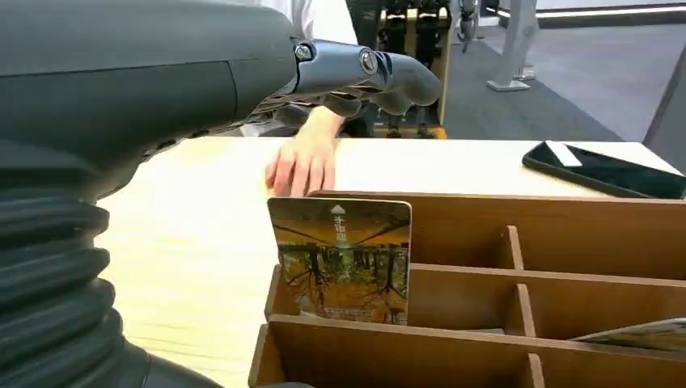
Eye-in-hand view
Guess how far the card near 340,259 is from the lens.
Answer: 13.3 cm.
